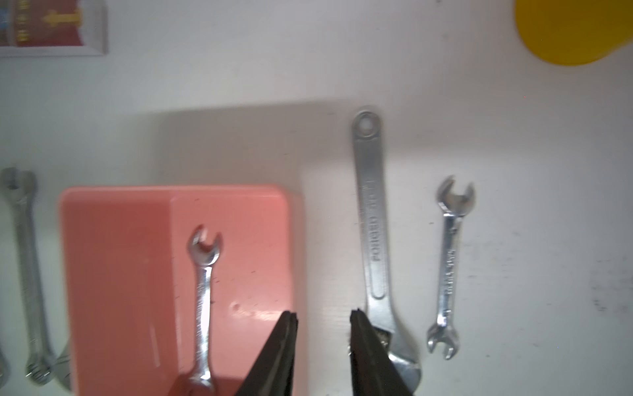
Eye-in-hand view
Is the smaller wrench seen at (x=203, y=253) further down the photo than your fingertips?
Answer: no
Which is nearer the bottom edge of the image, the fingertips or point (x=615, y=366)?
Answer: point (x=615, y=366)
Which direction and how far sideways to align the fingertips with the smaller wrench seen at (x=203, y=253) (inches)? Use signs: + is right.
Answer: -4.6
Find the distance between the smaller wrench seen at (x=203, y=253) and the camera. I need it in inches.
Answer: 8.9
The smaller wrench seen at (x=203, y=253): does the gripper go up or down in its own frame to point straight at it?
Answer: down
